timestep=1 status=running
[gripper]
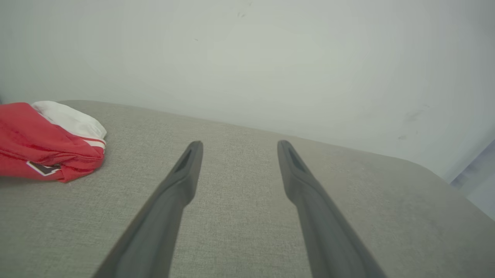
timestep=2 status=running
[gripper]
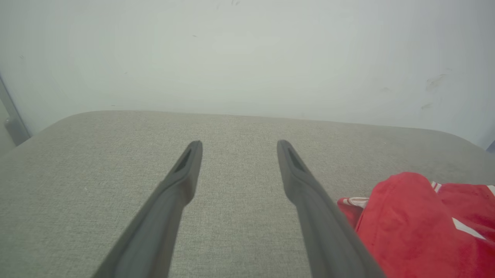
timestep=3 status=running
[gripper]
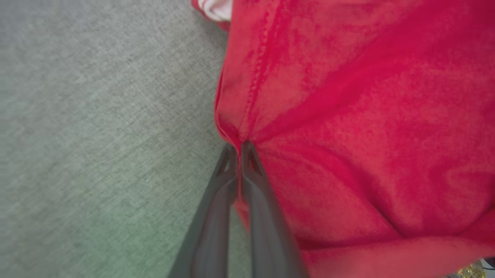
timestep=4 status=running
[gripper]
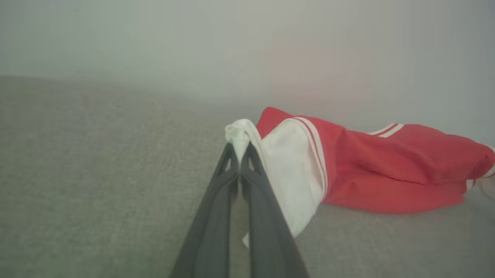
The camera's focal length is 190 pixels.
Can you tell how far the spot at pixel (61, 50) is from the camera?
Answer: ~330 millimetres
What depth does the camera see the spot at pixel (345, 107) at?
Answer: ~374 millimetres
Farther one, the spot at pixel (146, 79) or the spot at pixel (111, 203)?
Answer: the spot at pixel (146, 79)
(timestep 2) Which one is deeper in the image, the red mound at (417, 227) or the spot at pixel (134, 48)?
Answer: the spot at pixel (134, 48)
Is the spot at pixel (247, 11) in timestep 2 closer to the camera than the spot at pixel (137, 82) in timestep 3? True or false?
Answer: false
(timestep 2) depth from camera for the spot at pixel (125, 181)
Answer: ~251 millimetres
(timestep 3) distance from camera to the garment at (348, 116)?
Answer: ~100 millimetres
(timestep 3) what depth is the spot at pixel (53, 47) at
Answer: ~80 millimetres
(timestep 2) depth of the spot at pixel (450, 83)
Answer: ~636 millimetres
